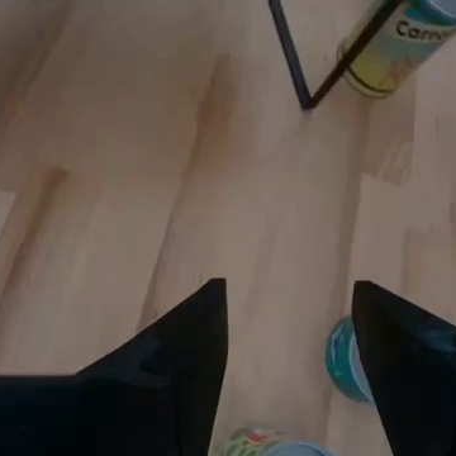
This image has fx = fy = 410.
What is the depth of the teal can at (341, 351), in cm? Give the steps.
Real span: about 5.1 cm
Edges: (334, 325), (354, 400)
Apparent span = sqrt((354 - 334)^2 + (400 - 325)^2) = 78 px
Distance = focal length * real span / apparent span = 410 * 5.1 / 78 = 26.8 cm
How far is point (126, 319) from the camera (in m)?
0.25
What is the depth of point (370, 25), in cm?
25.2
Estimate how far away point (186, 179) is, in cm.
29.0
